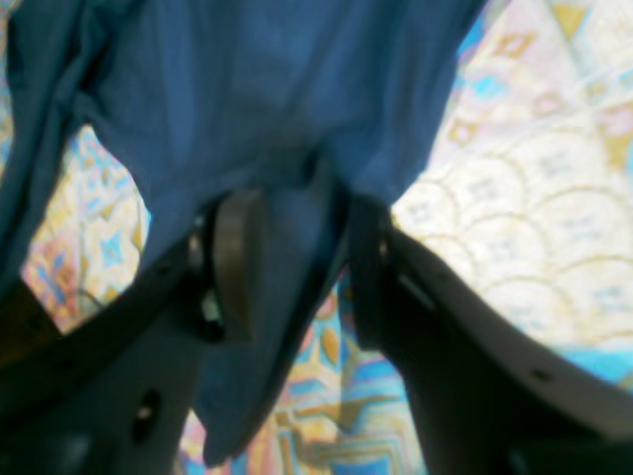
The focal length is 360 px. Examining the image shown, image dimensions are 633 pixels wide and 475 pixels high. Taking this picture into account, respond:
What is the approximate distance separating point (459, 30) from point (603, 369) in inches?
6.03

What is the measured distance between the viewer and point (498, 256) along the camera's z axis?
0.521 feet

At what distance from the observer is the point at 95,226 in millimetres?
296

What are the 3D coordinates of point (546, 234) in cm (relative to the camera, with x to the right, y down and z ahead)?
(9.4, -0.1, 15.2)

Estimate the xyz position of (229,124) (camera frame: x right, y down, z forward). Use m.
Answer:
(-0.051, -0.065, 0.205)

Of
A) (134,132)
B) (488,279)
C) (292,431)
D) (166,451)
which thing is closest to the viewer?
(166,451)

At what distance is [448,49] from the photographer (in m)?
0.169

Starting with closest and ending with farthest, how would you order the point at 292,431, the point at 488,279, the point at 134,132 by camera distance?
the point at 488,279 → the point at 292,431 → the point at 134,132

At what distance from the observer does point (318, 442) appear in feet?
0.606

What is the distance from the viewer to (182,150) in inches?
8.85

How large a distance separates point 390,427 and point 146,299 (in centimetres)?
14.0

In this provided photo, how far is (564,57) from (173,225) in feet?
0.727

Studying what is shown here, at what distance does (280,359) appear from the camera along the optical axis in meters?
0.192

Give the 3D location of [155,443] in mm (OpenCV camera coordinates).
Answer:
(-33, 42, 72)

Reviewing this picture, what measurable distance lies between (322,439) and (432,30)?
8.02 inches

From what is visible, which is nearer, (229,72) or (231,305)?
(231,305)

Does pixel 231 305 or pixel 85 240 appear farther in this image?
pixel 85 240

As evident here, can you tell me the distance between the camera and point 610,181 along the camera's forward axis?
5.71 inches

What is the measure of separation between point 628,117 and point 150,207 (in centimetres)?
25.8

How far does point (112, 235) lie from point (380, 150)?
22.8cm

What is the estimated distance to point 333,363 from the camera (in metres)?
0.185

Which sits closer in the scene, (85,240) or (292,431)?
(292,431)

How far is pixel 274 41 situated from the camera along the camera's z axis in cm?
18.6
